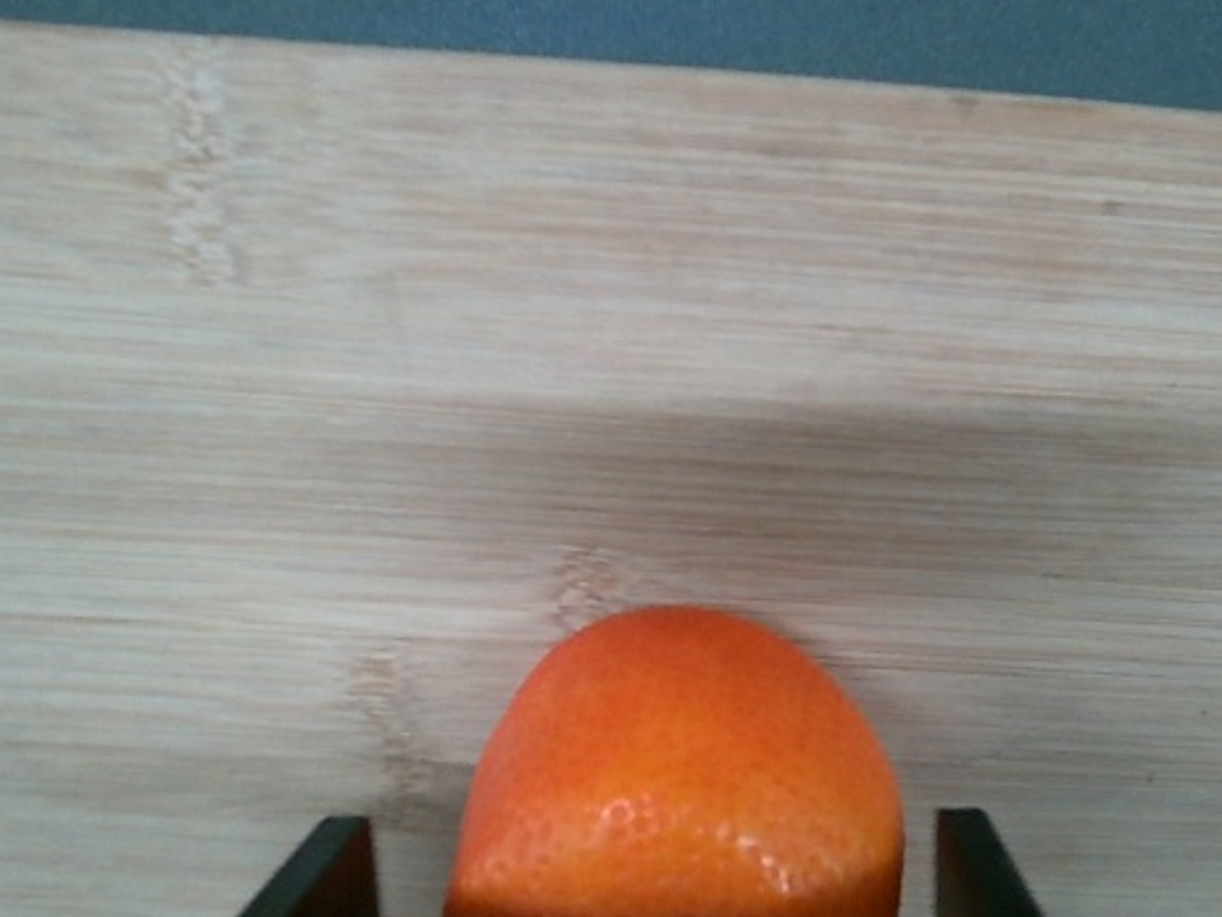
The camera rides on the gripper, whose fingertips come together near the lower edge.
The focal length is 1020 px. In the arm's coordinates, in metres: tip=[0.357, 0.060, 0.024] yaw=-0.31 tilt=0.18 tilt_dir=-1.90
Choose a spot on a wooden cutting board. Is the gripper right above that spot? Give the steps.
Wooden cutting board: at (314, 375)
Spot straight below the gripper: (660, 884)
Gap right in the picture ≈ -0.050 m
Gap up in the picture ≈ 0.082 m
Picture right, in the arm's axes = (cos(yaw), sin(yaw)) = (cos(-0.31), sin(-0.31)) = (0.952, -0.305)
Picture up, in the arm's axes = (-sin(yaw), cos(yaw)) = (0.305, 0.952)
Move = gap right × picture right + gap up × picture up = -0.050 × (0.952, -0.305) + 0.082 × (0.305, 0.952) = (-0.023, 0.093) m
Goal = tip + move = (0.357, 0.060) + (-0.023, 0.093) = (0.334, 0.153) m
Length of the move = √((-0.023)² + 0.093²) = 0.096 m
Lined up (within 0.02 m)? 0.096 ≥ 0.02, so no
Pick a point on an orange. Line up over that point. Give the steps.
Orange: at (672, 910)
Spot straight below the gripper: (660, 884)
Gap right in the picture ≈ 0.005 m
Gap up in the picture ≈ 0.024 m, after correcting for the viewing angle (in raw pixels, the point is below the landing spot)
Picture right, in the arm's axes = (cos(yaw), sin(yaw)) = (cos(-0.31), sin(-0.31)) = (0.952, -0.305)
Picture up, in the arm's axes = (-sin(yaw), cos(yaw)) = (0.305, 0.952)
Move = gap right × picture right + gap up × picture up = 0.005 × (0.952, -0.305) + 0.024 × (0.305, 0.952) = (0.012, 0.021) m
Goal = tip + move = (0.357, 0.060) + (0.012, 0.021) = (0.369, 0.081) m
Length of the move = √(0.012² + 0.021²) = 0.024 m
Lined up to begin with (within 0.02 m)? 0.024 ≥ 0.02, so no
